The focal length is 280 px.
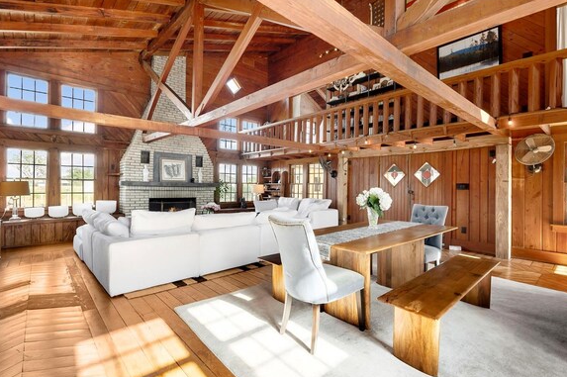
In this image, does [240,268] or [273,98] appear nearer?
[273,98]

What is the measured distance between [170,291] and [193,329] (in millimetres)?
1069

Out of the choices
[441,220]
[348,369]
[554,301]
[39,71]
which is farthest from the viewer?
[39,71]

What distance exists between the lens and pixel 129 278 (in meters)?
3.33

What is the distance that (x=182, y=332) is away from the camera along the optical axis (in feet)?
8.16

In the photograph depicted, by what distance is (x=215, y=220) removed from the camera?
4116mm

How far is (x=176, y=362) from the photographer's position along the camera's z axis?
2.08m

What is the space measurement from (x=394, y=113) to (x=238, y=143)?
19.9ft

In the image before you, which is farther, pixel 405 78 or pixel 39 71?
pixel 39 71

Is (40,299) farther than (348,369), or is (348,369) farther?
(40,299)

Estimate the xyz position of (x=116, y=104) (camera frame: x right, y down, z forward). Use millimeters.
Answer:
(-4480, -2265, 7624)

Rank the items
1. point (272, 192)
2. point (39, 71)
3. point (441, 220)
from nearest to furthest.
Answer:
point (441, 220) < point (39, 71) < point (272, 192)

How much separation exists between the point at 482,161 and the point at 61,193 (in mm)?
9520

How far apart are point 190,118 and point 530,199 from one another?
6493 mm

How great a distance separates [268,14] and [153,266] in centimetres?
401

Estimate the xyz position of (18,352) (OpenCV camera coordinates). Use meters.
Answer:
(-2.03, 1.26, 2.22)

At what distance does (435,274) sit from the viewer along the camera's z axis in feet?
8.24

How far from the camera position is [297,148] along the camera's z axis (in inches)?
288

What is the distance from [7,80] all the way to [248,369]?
26.7 feet

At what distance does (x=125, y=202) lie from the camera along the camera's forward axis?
744cm

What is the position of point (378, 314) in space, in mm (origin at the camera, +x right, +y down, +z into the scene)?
(964, 1268, 2761)

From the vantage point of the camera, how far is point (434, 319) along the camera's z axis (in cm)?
171

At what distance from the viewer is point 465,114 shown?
3.35m
